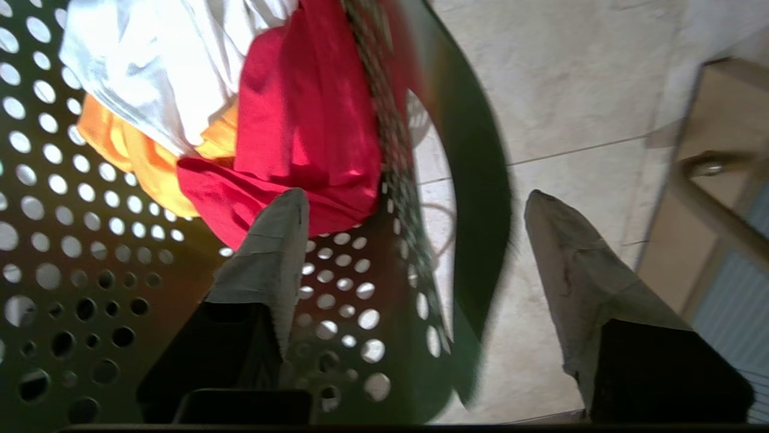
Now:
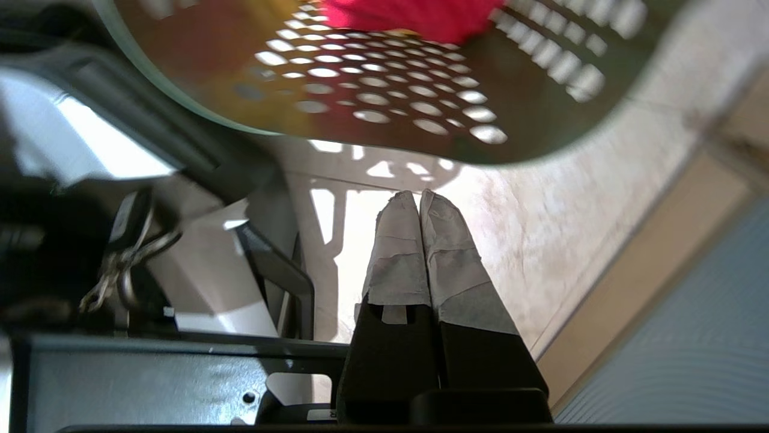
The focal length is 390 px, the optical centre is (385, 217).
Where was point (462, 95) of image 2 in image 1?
[361, 319]
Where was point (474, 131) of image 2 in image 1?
[365, 387]
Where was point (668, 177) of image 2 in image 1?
[655, 189]
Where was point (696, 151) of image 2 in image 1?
[672, 158]
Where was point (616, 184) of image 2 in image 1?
[601, 215]
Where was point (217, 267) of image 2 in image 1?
out of view
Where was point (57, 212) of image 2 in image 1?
out of view
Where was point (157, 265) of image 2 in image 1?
out of view
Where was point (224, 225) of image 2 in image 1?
out of view
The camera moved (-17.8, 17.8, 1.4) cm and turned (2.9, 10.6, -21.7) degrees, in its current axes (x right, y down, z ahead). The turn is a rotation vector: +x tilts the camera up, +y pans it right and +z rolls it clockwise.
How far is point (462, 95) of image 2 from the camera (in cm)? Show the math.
Match in image 1: (361, 319)
Lens distortion: small
Corrected for the turn = (361, 319) rotated by (-2.9, -10.6, 21.7) degrees = (245, 313)
Parallax in y = 313 - 95 = 218 px
Pixels from centre = 313 - 217 = 96 px
Depth = (focal length * move down - pixels from centre * move ahead) / parallax = (390 * 17.8 - 96 * 1.4) / 218 = (6942 - 134.4) / 218 = 6807.6 / 218 = 31.2 cm
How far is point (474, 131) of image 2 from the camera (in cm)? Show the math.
Match in image 1: (365, 387)
Lens distortion: small
Corrected for the turn = (365, 387) rotated by (-2.9, -10.6, 21.7) degrees = (221, 384)
Parallax in x = 221 - 474 = -253 px
Pixels from centre = 221 - 385 = -164 px
Depth = (focal length * move right - pixels from centre * move ahead) / parallax = (390 * (-17.8) - (-164) * 1.4) / (-253) = (-6942 - (-229.6)) / (-253) = -6712.4 / (-253) = 26.5 cm
